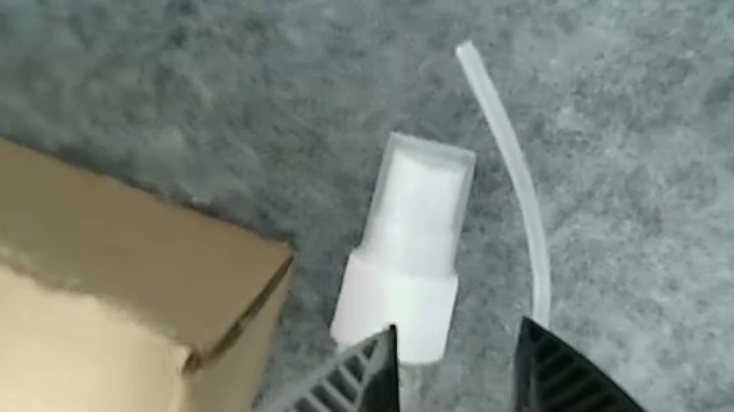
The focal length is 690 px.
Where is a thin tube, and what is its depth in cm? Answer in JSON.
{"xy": [471, 65], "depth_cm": 13.8}
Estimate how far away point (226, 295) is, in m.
0.125
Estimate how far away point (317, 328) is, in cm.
15.5
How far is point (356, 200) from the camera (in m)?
0.146
